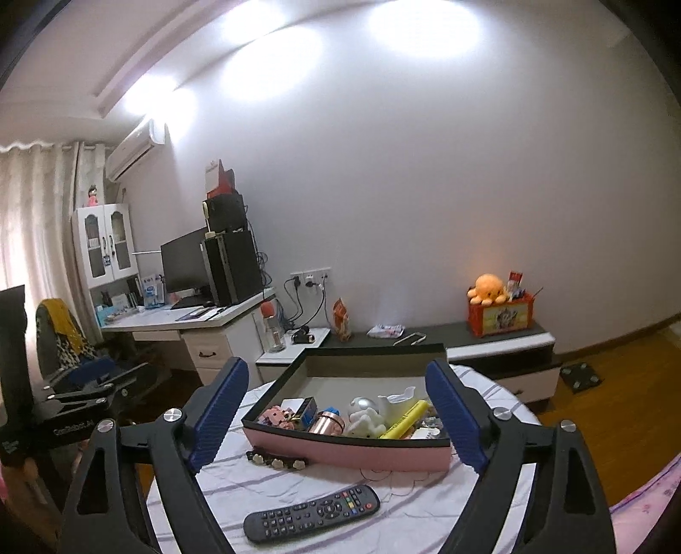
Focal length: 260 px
(1) Guess how far the spot at pixel x=310, y=279 is from the lens. Measure in metres. Use a full sentence.
Solution: The distance between the lens and the spot at pixel x=310, y=279 is 1.50 m.
(2) Can you tell how far the spot at pixel x=232, y=156 is from the camera, in metres? Use a full sentence.
Solution: Relative to the camera, the spot at pixel x=232, y=156 sits at a depth of 1.43 m.
(3) Tell me how far it is between the spot at pixel x=364, y=317 and the spot at pixel x=310, y=279. Measure in metres. Use a full sentence.
Solution: The distance separating the spot at pixel x=364, y=317 and the spot at pixel x=310, y=279 is roughly 0.37 m.
(4) Between the spot at pixel x=398, y=160 and the spot at pixel x=232, y=156, how far is it, in metres? Use a full sentence.
Solution: In the real scene, the spot at pixel x=232, y=156 and the spot at pixel x=398, y=160 are separated by 1.03 m, point to point.
(5) In this picture, how far from the camera is the spot at pixel x=198, y=102, in metres? Use a full sentence.
Solution: The depth at the spot at pixel x=198, y=102 is 1.38 m.
(6) How long would a straight line from the spot at pixel x=198, y=102 to the spot at pixel x=306, y=315 be, in metres? Reply in plain English.
Solution: Straight-line distance, the spot at pixel x=198, y=102 to the spot at pixel x=306, y=315: 1.78 m.
(7) Tell me the distance between the camera and the spot at pixel x=364, y=317. Measure in metres. Use a full sentence.
Solution: From the viewpoint of this photo, the spot at pixel x=364, y=317 is 1.48 m away.
